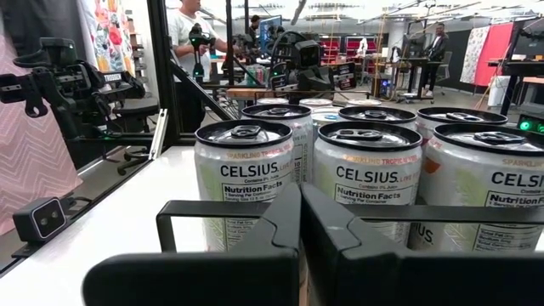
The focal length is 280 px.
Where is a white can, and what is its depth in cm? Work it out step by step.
Pixel: (367, 152)
Edges: (314, 163), (420, 163)
Size in the image = 420 - 314 = 106 px
Actual size: about 5.3 cm
Distance = focal length * actual size / size in the image = 280 * 5.3 / 106 = 14.0 cm
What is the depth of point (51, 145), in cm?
243.6
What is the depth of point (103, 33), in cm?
298.1
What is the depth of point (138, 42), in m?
3.963
